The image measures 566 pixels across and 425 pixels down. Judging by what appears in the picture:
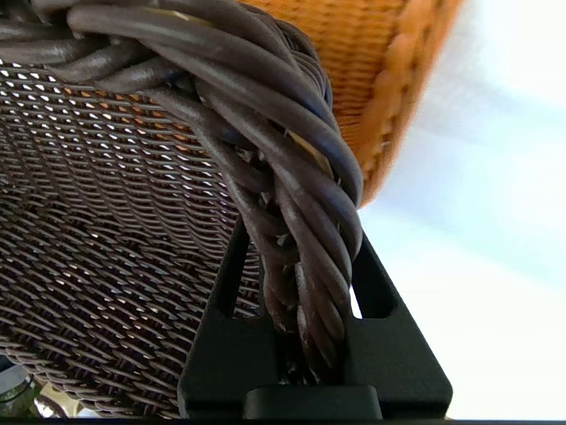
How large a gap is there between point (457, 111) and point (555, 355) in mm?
218

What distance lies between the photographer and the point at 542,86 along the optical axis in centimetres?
26.2

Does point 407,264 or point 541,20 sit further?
point 407,264

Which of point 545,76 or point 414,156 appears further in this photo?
point 414,156

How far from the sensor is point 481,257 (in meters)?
0.324

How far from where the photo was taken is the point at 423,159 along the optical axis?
315 millimetres

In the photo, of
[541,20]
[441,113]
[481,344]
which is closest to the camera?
[541,20]

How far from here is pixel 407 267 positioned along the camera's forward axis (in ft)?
1.175

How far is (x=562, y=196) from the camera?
282mm

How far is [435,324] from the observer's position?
0.368m

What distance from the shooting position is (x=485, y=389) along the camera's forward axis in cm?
37.1

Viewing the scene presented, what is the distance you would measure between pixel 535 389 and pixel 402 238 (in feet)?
0.572

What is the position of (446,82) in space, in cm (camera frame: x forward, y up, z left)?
(28.6, 9.5, -11.8)

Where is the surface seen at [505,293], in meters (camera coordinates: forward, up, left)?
(0.327, -0.067, -0.183)

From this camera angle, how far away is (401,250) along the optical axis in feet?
1.164

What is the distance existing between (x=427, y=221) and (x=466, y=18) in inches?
6.04

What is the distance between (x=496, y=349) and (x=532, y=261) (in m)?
0.093

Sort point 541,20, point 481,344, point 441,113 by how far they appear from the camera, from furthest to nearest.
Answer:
point 481,344 → point 441,113 → point 541,20

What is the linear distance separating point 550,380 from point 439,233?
157 millimetres

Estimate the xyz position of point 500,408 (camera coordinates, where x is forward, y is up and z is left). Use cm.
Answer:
(37.2, -18.5, -20.4)

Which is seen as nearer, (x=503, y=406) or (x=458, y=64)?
(x=458, y=64)

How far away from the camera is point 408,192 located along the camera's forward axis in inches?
13.01

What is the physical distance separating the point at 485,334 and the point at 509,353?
25 millimetres
